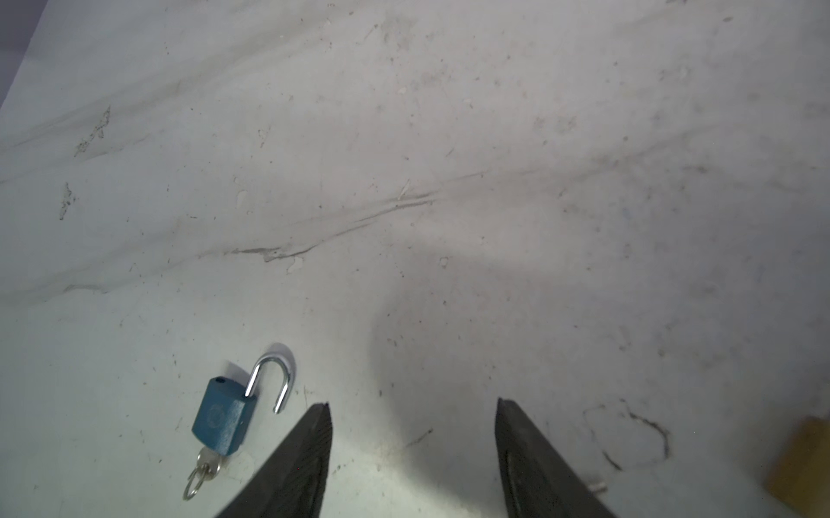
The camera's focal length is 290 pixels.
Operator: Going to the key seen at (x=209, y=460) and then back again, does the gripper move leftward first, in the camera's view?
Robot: Yes
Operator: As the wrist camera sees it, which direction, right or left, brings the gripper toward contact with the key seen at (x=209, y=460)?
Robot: Left
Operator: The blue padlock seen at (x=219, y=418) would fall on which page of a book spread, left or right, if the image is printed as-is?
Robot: Left
